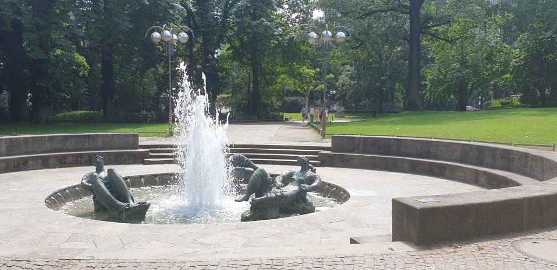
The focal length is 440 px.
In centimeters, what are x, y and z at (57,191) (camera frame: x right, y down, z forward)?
(-495, 126, 962)

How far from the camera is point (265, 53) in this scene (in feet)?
122

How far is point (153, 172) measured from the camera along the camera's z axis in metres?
12.7

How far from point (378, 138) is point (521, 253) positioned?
9.88 meters

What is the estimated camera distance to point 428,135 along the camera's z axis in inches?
774

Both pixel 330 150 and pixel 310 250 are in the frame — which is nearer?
pixel 310 250

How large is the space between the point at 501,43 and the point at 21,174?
41264 mm

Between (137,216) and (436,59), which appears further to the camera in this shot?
(436,59)

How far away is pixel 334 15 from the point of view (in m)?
37.5

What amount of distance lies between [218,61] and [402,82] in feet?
70.0

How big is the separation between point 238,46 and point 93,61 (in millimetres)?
12043

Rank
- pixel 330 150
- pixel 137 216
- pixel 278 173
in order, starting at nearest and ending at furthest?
1. pixel 137 216
2. pixel 278 173
3. pixel 330 150

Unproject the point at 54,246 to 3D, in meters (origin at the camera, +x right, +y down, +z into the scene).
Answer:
(-2.92, 1.45, 5.59)

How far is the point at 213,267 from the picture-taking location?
4455 millimetres

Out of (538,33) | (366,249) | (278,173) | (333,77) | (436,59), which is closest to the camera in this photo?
(366,249)

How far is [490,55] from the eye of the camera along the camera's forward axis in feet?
132

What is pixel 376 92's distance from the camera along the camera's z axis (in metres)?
46.6

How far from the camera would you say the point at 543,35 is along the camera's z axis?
117ft

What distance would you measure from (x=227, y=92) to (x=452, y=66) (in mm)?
22720

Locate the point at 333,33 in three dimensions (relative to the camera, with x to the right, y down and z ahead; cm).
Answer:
(420, -783, 3445)

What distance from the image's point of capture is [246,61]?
132 ft

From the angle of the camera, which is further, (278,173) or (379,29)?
(379,29)

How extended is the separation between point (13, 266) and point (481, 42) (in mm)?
41783
